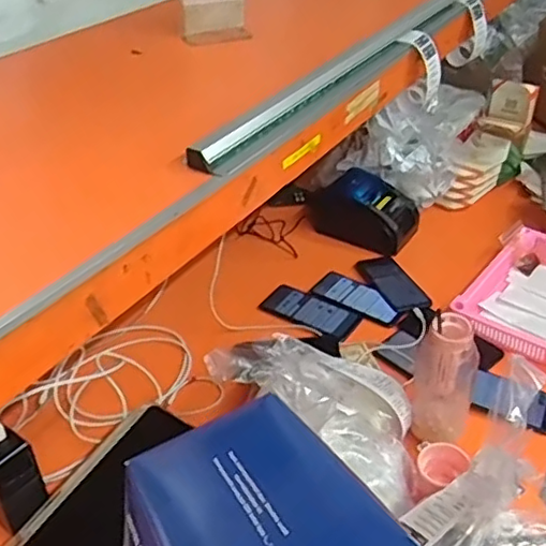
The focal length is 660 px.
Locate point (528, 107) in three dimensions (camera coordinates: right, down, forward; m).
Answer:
(0.573, -0.370, 1.447)

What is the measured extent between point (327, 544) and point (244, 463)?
84 mm

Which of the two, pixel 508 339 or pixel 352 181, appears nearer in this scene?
pixel 508 339

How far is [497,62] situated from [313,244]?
75.6cm

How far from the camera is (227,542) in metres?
0.348

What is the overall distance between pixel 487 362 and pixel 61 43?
796mm

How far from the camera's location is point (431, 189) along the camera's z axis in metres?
1.348

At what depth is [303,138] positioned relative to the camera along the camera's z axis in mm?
795

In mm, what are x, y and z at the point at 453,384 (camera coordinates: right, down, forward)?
(240, 148, 866)

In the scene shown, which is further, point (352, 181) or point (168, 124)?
point (352, 181)

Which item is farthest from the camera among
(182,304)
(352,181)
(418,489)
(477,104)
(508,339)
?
(477,104)

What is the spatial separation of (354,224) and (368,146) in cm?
17.5

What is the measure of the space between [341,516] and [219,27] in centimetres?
84.6

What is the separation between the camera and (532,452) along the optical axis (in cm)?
88.7

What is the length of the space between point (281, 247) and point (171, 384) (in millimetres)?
396

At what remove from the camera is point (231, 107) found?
3.278 feet

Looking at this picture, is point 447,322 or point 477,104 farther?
point 477,104

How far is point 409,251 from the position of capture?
1.326 meters

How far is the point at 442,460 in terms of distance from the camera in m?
0.835

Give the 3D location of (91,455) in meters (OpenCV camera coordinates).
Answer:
(-0.235, 0.237, 0.882)

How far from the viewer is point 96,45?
93.8cm

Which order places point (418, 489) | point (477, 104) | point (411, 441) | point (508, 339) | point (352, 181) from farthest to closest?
point (477, 104) → point (352, 181) → point (508, 339) → point (411, 441) → point (418, 489)

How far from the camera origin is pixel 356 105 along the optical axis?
0.913 m
